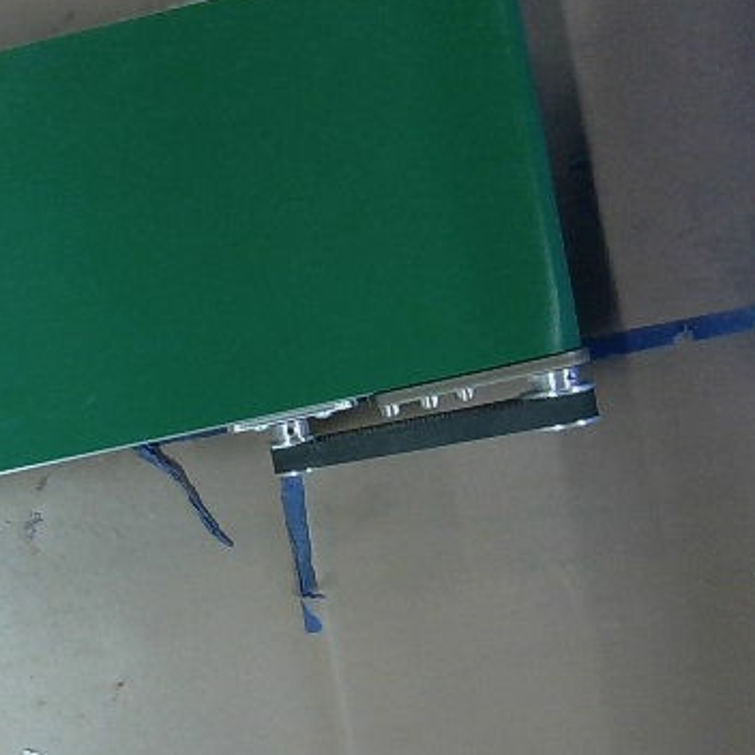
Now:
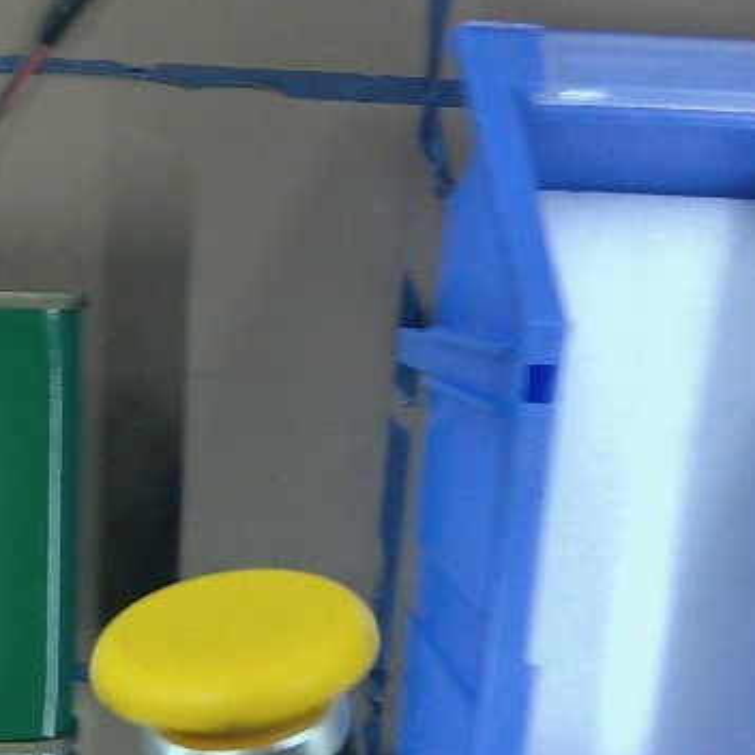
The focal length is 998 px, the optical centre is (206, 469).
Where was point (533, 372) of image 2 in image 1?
out of view
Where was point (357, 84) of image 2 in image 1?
out of view
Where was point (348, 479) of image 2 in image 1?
[746, 106]
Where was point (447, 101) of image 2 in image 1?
out of view
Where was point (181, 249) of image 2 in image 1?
out of view
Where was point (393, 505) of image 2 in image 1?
out of view
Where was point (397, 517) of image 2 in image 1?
out of view
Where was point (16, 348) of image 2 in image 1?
out of view
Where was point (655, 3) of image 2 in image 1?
out of view
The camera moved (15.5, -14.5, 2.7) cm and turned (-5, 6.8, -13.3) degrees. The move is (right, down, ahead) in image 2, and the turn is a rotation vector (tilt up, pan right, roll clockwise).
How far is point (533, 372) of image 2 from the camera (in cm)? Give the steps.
Same point in image 1: out of view, so can't triangulate
Depth ≈ 26.4 cm
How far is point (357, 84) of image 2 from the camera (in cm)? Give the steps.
Same point in image 1: out of view, so can't triangulate
Depth ≈ 38.1 cm
